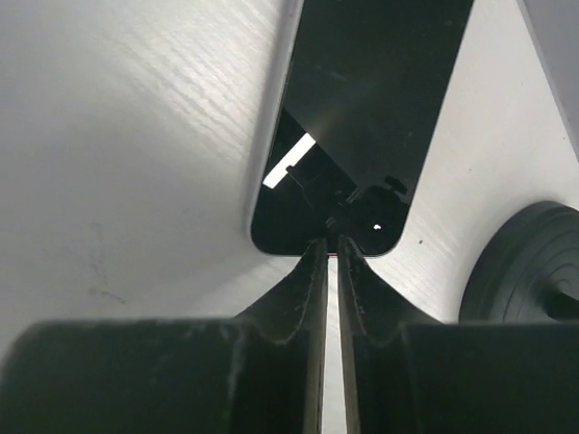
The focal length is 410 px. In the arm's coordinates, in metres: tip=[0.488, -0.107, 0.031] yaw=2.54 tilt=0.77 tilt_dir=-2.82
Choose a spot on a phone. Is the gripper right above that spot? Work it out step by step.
Phone: at (387, 5)
Going straight down, the gripper lands at: (321, 237)
Gap right in the image ≈ 0.025 m
Gap up in the image ≈ 0.082 m
Image right, in the arm's axes = (cos(yaw), sin(yaw)) = (cos(2.54), sin(2.54)) = (-0.824, 0.566)
Image up, in the arm's axes = (-sin(yaw), cos(yaw)) = (-0.566, -0.824)
Move = gap right · image right + gap up · image up = 0.025 · (-0.824, 0.566) + 0.082 · (-0.566, -0.824) = (-0.067, -0.053) m
Target = tip + move = (0.488, -0.107) + (-0.067, -0.053) = (0.421, -0.160) m
Length of the move = √((-0.067)² + (-0.053)²) = 0.085 m
Lined up (within 0.02 m)? 0.085 ≥ 0.02, so no
